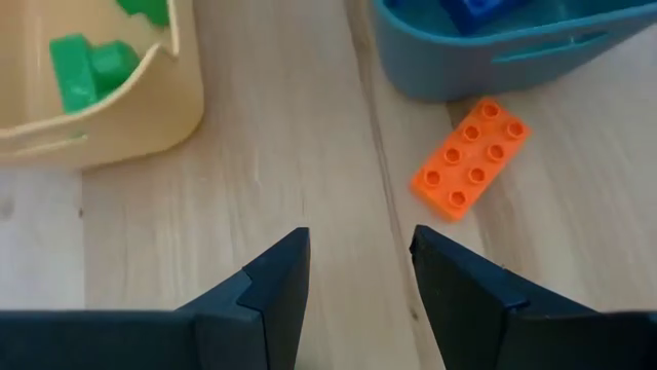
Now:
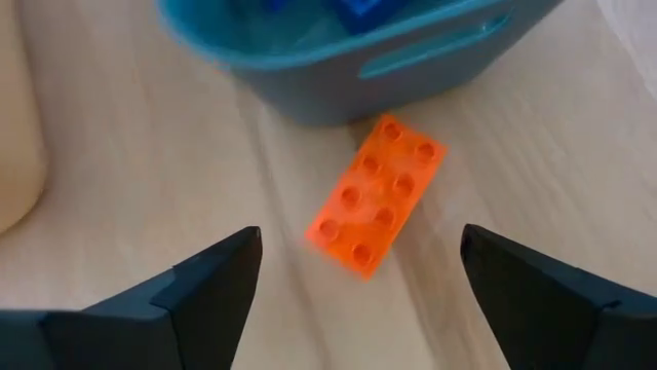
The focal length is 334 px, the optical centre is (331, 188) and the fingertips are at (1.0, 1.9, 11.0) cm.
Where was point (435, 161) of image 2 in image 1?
[522, 138]
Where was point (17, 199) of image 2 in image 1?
[180, 127]
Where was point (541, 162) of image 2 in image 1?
[602, 152]
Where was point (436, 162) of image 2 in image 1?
[523, 139]
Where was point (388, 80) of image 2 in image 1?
[505, 69]
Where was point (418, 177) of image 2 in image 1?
[507, 148]
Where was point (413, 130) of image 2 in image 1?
[505, 112]
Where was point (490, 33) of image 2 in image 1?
[583, 45]
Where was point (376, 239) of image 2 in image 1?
[470, 189]
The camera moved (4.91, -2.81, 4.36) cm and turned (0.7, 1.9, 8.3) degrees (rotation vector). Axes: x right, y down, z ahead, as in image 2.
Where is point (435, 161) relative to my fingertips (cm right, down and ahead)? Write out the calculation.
Same point in image 1: (522, 138)
Lens distortion: small
Without the rotation = (522, 138) rotated by (-0.7, -1.9, -8.3) degrees = (499, 117)
Parallax in x = 499 - 435 = 64 px
Pixels from centre = 499 - 331 = 168 px
Depth = (focal length · move right - pixels from centre · move ahead) / parallax = (334 · 4.91 - 168 · 4.36) / 64 = (1639.94 - 732.48) / 64 = 907.46 / 64 = 14.2 cm
Right of the camera = (x - centre x) · depth / focal length = (435 - 331) · 14.2 / 334 = 4.4 cm
Down from the camera = (y - centre y) · depth / focal length = (161 - 188) · 14.2 / 334 = -1.1 cm
From the fingertips = (right, down, depth) - fingertips = (4.4, -1.1, 14.2) - (1.0, 1.9, 11.0) = (3.4, -3.0, 3.2) cm
Between the fingers? no
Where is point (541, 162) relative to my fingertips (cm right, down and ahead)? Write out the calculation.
Same point in image 1: (602, 152)
Lens distortion: small
Without the rotation = (602, 152) rotated by (-0.7, -1.9, -8.3) degrees = (576, 120)
Parallax in y = 120 - 162 = -42 px
Pixels from centre = 120 - 188 = -68 px
Depth = (focal length · move down - pixels from centre · move ahead) / parallax = (334 · (-2.81) - (-68) · 4.36) / (-42) = (-938.54 - (-296.48)) / (-42) = -642.06 / (-42) = 15.3 cm
Right of the camera ≈ 9.8 cm
Down from the camera ≈ -1.2 cm
From the fingertips = (right, down, depth) - fingertips = (9.8, -1.2, 15.3) - (1.0, 1.9, 11.0) = (8.8, -3.1, 4.3) cm
Between the fingers? no
